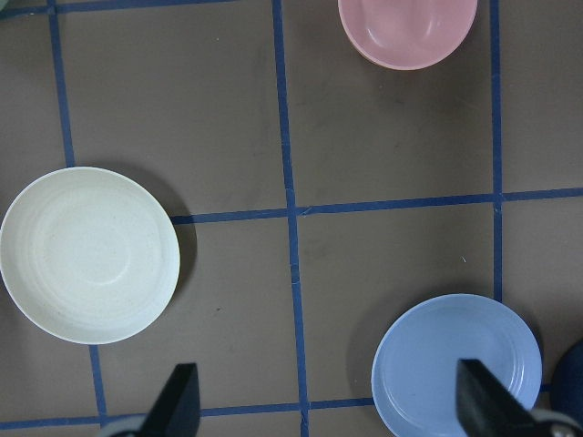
Lining the jaws up with the pink plate @ (399, 34) requires a translation of 102 mm right and 231 mm up.
To be level with the blue plate @ (448, 328), the gripper must still advance 335 mm.
Taken left-right from the claw, the blue plate @ (448, 328) is located 172 mm right.
Counting only the direction the gripper points, the cream plate @ (89, 254) is ahead of the jaw tips by 328 mm.
The distance from the camera to the pink plate @ (399, 34) is 459 mm.
Taken left-right from the claw, the cream plate @ (89, 254) is located 249 mm left.
